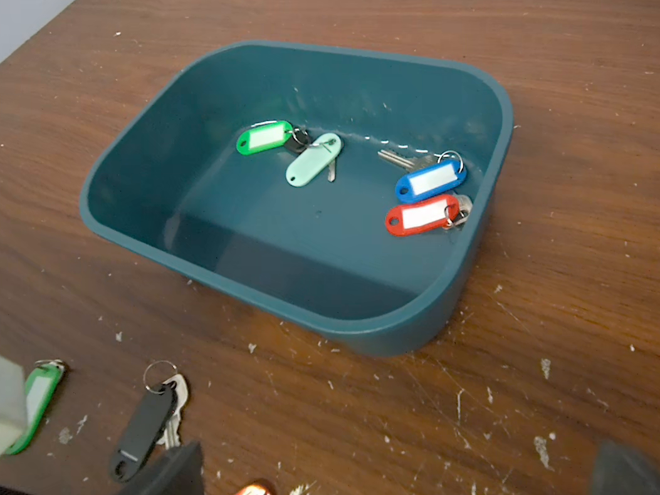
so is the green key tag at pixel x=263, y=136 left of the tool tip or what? yes
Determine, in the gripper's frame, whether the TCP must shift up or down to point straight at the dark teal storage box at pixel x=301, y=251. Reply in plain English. In the end effector's frame, the vertical direction toward the dark teal storage box at pixel x=301, y=251 is down.
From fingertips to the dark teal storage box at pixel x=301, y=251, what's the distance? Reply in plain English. The gap from the gripper tips to the dark teal storage box at pixel x=301, y=251 is around 20.7 cm.
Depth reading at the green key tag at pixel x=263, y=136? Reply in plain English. From where the picture was taken, the green key tag at pixel x=263, y=136 is about 35.0 cm away.
